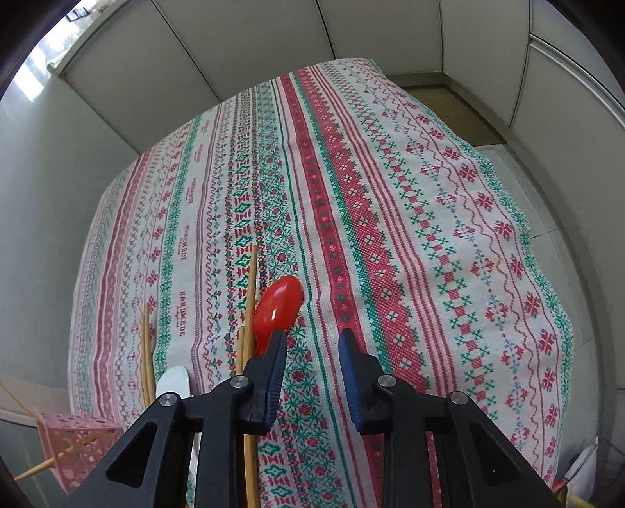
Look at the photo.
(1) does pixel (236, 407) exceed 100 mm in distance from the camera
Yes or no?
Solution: no
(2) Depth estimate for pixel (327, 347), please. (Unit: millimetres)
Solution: 141 mm
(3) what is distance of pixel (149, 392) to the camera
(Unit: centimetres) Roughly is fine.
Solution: 16 cm
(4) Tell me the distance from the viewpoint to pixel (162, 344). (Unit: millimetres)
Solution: 180 mm
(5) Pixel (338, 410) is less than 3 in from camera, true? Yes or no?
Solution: no
